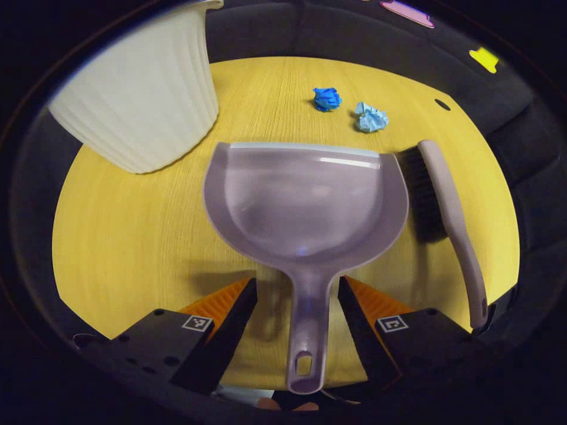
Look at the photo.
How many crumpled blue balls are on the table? Two crumpled balls
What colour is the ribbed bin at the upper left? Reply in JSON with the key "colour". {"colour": "white"}
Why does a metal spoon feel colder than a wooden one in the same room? Metal conducts heat away from your hand faster than wood does.
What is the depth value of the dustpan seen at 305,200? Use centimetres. I'd estimate 17.6 cm.
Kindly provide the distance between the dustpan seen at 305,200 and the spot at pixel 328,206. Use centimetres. 2.3 cm or so.
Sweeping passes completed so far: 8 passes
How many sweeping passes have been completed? 8 sweeping passes have been completed.
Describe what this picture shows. A gripper is at a wooden table with a purple dustpan, a matching brush, a white bin and crumpled bits of blue material.
